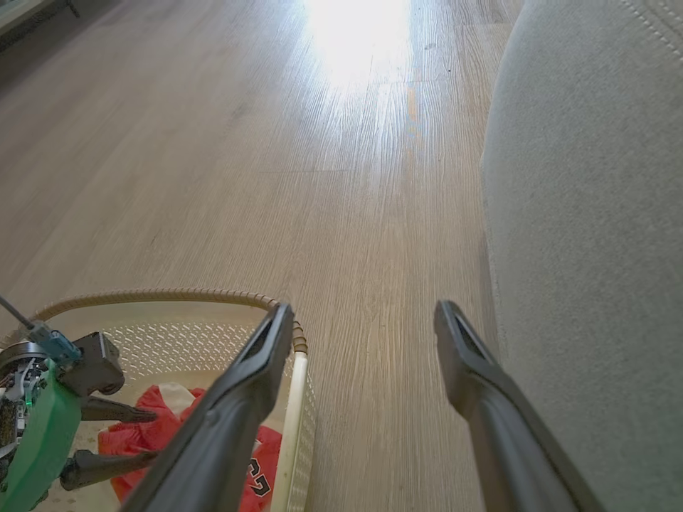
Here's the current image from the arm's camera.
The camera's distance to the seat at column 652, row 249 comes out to 5.2 inches.
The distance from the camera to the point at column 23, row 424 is 8.7 inches.
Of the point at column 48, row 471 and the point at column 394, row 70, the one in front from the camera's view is the point at column 48, row 471.
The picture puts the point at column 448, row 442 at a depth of 14.0 inches.
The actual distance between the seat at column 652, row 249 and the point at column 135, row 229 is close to 27.2 inches.
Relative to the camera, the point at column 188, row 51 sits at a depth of 43.1 inches.
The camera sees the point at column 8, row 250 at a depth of 25.6 inches.
